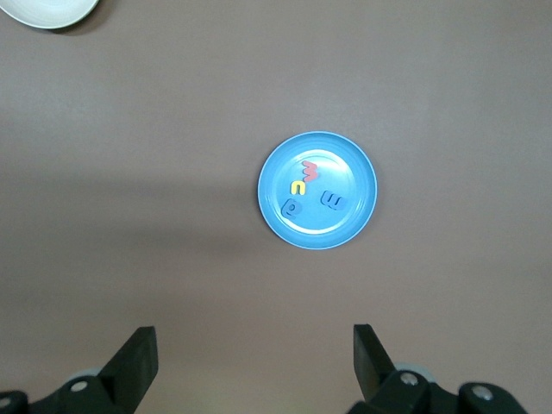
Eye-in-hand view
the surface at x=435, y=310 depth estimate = 606 millimeters
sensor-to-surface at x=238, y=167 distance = 572 millimeters
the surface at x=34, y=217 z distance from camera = 591 millimeters
